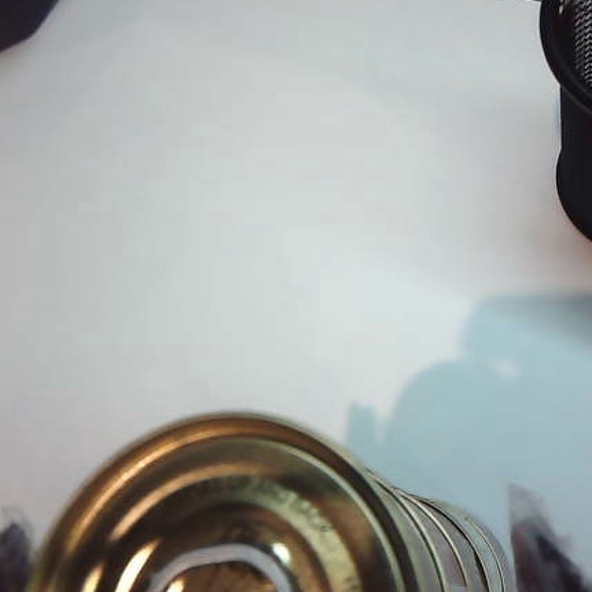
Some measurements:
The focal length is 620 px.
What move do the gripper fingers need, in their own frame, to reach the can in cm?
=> Left: 0.4 centimeters, up: 1.4 centimeters, back: 0.8 centimeters
